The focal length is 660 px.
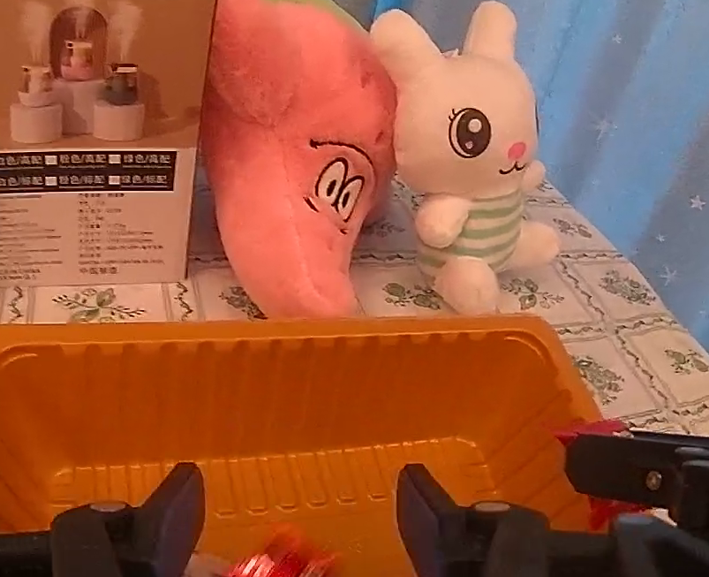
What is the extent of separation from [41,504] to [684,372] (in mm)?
427

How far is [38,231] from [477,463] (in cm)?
27.4

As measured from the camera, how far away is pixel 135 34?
29.6cm

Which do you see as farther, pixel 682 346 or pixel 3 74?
pixel 682 346

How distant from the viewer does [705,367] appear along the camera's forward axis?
17.87 inches

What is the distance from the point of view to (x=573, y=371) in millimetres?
309

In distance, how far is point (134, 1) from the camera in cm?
28.5

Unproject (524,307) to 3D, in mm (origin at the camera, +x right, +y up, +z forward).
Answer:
(122, -13, 464)

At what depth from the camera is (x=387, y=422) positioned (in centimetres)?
32.1

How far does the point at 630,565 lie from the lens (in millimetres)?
78

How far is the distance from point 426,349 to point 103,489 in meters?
0.160

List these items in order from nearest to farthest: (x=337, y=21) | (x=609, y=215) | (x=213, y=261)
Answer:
(x=337, y=21) → (x=213, y=261) → (x=609, y=215)

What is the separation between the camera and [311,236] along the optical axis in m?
0.368

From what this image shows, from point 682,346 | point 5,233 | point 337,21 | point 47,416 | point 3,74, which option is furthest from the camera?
point 682,346

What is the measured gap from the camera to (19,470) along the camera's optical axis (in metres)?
0.228

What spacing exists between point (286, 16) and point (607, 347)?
1.020 feet

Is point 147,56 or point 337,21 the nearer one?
point 147,56

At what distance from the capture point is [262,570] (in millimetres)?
247

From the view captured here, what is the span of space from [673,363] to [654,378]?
31 millimetres

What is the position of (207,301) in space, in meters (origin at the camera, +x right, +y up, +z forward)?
(-0.089, -0.008, 0.391)

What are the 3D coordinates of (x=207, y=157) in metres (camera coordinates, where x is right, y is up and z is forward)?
(-0.089, 0.080, 0.390)

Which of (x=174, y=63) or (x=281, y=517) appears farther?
(x=174, y=63)

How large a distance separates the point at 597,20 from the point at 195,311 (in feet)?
1.702
